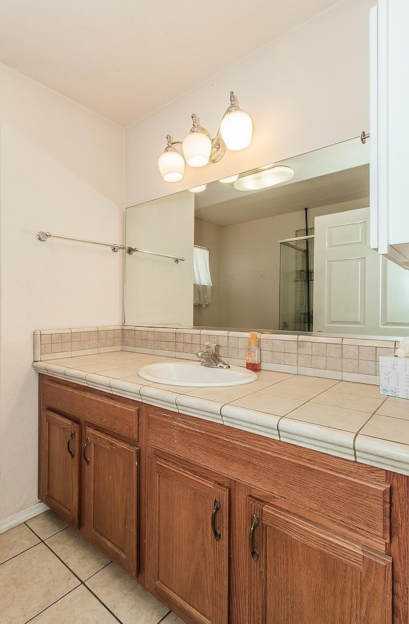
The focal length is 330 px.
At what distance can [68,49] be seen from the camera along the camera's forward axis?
1.57 metres

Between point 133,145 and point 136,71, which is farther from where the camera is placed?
point 133,145

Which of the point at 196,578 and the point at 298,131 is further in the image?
the point at 298,131

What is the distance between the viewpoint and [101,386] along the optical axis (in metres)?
1.35

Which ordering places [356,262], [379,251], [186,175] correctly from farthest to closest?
[186,175]
[356,262]
[379,251]

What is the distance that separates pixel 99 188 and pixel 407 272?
1.77 m

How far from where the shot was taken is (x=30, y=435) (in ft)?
5.80

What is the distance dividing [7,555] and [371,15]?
2.27 meters

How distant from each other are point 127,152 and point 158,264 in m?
0.81

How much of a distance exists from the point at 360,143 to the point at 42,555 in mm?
2215

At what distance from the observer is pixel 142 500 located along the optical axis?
1206mm

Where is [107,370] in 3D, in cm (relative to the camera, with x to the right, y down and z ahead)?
(-44, 27, 151)

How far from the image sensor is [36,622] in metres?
1.17

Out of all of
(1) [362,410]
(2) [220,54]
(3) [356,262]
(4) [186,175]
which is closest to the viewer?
(1) [362,410]

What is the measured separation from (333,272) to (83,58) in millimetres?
1552

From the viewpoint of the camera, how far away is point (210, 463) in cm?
99

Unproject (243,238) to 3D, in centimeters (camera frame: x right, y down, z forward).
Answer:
(20, -37, 168)

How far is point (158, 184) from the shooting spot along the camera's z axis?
205cm

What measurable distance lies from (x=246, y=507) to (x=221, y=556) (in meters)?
0.19

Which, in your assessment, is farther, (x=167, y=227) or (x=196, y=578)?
(x=167, y=227)

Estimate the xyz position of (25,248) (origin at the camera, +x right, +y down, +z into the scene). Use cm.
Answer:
(-92, -33, 173)

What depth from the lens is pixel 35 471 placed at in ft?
5.86

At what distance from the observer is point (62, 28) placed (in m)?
1.45
